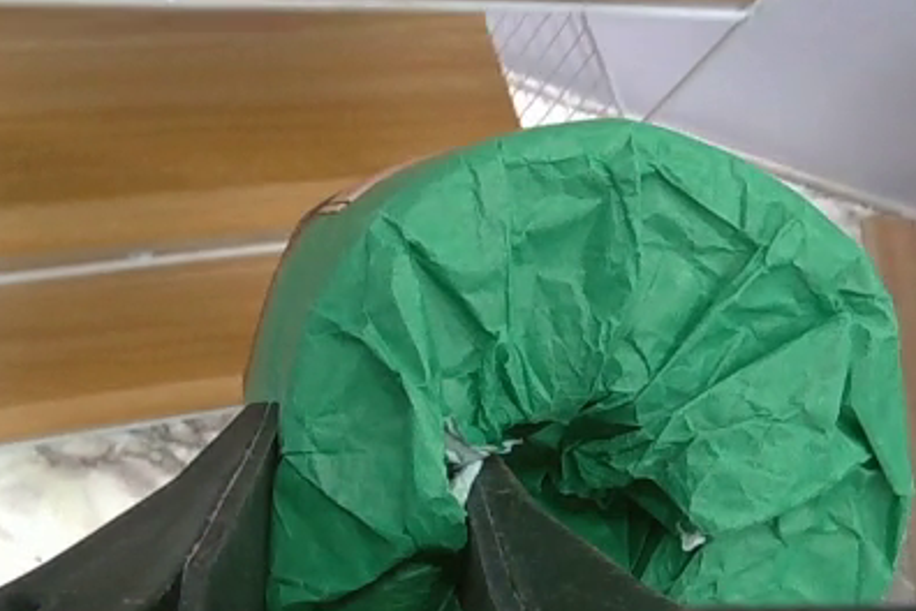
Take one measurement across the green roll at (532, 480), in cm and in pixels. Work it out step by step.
Actual size ≈ 9.4 cm
Opposite edges: (275, 502), (906, 450)
Apparent size = √((906 − 275)² + (502 − 450)²) = 633 px
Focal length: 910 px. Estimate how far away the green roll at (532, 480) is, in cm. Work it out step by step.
Distance = focal length × actual size / apparent size = 910 × 9.4 / 633 = 13.5 cm
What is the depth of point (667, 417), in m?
0.128
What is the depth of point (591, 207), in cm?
12.6
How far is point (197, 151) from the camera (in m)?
0.398
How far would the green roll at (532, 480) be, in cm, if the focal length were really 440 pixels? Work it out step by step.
Distance = focal length × actual size / apparent size = 440 × 9.4 / 633 = 6.5 cm
